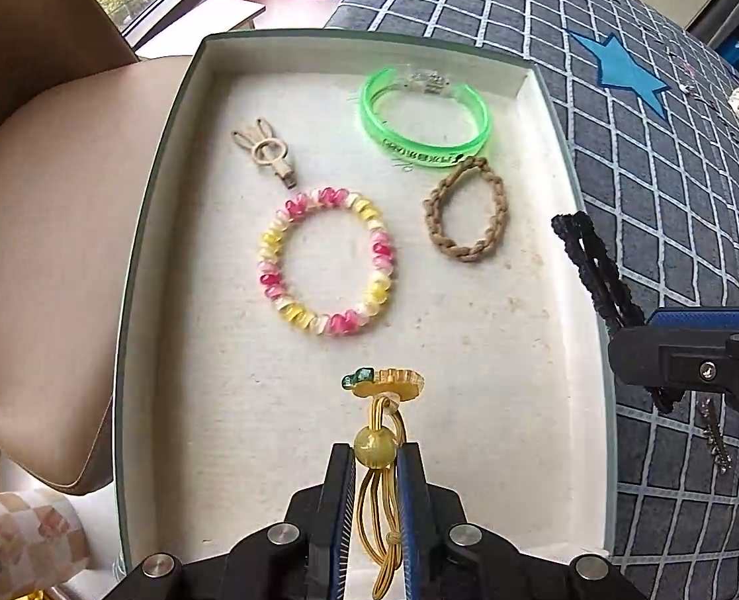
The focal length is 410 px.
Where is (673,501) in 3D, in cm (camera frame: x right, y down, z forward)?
(19.1, 11.8, 17.8)

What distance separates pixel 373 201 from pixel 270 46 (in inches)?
4.91

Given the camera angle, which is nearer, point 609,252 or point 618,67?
point 609,252

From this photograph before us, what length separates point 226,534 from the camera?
15.1 cm

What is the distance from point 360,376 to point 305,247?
0.085 metres

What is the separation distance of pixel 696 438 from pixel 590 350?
12.6 cm

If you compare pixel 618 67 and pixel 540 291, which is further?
pixel 618 67

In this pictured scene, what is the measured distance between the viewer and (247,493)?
0.518ft

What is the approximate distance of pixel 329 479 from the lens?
0.318 feet

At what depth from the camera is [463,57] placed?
0.736ft

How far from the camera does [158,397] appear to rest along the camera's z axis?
16.3cm

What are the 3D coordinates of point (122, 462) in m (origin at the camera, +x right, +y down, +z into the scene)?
(-0.096, 0.059, 0.127)

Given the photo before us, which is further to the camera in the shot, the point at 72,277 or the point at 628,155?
the point at 72,277

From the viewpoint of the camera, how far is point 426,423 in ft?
0.575

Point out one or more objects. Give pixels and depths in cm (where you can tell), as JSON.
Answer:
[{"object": "yellow hair tie", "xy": [381, 428]}, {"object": "checked cloth", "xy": [703, 229], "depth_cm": 24.7}]

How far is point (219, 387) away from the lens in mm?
171

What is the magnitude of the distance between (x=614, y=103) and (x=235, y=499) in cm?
38.8

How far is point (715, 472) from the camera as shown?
0.187 m
